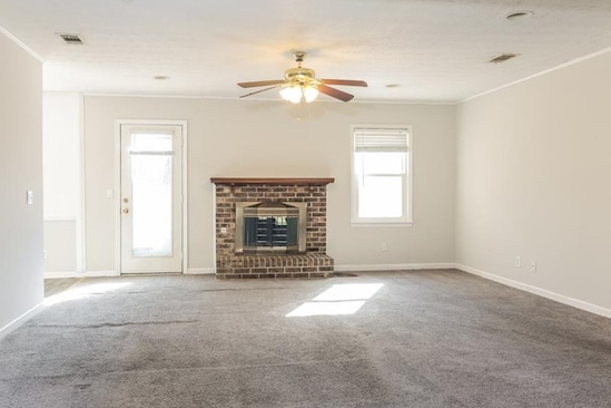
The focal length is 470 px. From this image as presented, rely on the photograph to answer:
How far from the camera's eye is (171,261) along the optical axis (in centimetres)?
635

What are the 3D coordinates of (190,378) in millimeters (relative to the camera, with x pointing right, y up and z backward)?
(-696, -1056, -2825)

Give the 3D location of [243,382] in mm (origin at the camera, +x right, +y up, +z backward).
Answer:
(-370, -1055, -2765)

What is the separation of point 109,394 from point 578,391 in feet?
8.66

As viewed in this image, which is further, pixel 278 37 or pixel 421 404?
pixel 278 37

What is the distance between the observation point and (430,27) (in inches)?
145

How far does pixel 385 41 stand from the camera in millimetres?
4041

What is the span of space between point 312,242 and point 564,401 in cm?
424

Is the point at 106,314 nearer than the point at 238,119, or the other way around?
the point at 106,314

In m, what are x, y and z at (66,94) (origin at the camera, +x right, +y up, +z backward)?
(-3.15, 1.44, -6.03)

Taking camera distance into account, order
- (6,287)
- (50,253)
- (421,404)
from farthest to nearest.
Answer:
(50,253), (6,287), (421,404)

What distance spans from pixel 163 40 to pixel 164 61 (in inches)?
27.2

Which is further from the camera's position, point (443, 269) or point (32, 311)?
point (443, 269)

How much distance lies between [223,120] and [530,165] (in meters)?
3.88

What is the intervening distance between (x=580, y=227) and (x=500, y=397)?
8.99 feet

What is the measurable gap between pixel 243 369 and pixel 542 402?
1713 millimetres

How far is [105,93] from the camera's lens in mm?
6077

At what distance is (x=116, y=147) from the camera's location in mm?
6174

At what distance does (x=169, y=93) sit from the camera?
6084 millimetres

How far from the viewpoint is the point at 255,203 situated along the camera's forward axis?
252 inches

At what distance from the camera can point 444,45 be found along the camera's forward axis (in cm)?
415

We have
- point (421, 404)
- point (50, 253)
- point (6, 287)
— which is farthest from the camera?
point (50, 253)

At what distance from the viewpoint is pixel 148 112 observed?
6.26 metres
